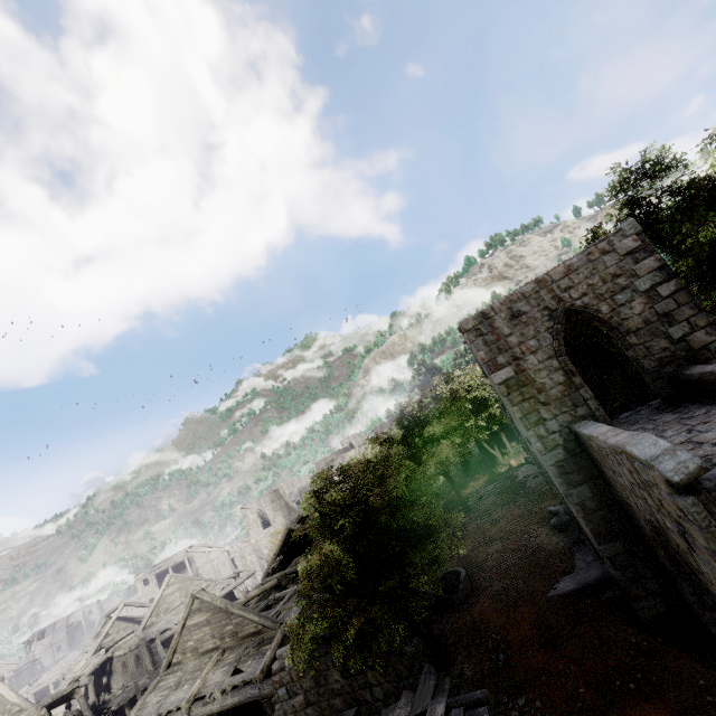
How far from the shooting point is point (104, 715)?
27.6 meters

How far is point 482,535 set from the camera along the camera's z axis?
1934 centimetres

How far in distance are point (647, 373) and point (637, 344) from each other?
92 centimetres

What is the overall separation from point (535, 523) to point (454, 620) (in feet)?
23.0

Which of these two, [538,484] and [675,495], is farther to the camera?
[538,484]

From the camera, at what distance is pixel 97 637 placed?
39.3 meters

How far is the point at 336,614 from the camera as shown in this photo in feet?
34.6

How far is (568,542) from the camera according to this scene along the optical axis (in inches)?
612

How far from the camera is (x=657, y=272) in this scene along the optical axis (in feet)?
35.1

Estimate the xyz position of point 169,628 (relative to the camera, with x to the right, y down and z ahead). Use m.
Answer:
(-16.44, 23.56, 31.22)

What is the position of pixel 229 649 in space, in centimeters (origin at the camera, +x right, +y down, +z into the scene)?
(-647, 1472, 1808)

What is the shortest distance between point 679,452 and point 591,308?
677cm

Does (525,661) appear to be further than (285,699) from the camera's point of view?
No

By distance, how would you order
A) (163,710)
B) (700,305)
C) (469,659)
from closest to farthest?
(700,305) < (469,659) < (163,710)

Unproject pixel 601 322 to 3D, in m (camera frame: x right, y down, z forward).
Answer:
(7.63, -1.10, 11.22)

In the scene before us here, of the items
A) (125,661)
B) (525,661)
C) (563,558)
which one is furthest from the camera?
(125,661)

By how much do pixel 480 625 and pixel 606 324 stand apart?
446 inches

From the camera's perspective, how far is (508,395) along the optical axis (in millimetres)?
11734

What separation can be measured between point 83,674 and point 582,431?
147ft

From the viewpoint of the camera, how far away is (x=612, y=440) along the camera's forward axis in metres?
7.36

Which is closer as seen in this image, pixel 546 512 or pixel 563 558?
pixel 563 558

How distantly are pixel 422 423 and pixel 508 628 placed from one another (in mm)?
12491

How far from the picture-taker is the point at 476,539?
19203mm
